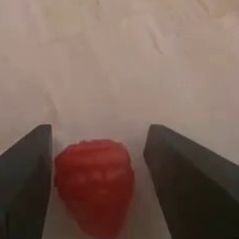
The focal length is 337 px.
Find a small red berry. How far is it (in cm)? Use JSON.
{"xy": [96, 184], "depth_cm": 9.2}
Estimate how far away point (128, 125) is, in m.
0.111
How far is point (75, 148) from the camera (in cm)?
9.8
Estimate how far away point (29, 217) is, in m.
0.073
